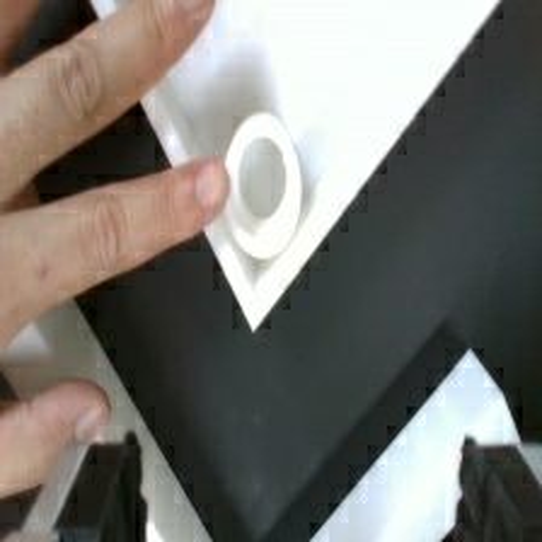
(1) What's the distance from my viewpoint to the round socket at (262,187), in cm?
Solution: Approximately 17.8 centimeters.
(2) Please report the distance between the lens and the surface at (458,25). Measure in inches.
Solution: It's about 5.8 inches away.
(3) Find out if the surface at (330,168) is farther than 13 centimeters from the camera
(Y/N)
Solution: Y
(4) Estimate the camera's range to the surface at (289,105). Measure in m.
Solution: Roughly 0.175 meters from the viewpoint.
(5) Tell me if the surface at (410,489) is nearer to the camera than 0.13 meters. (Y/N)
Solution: N
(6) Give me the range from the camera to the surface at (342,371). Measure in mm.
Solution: Maybe 202 millimeters.
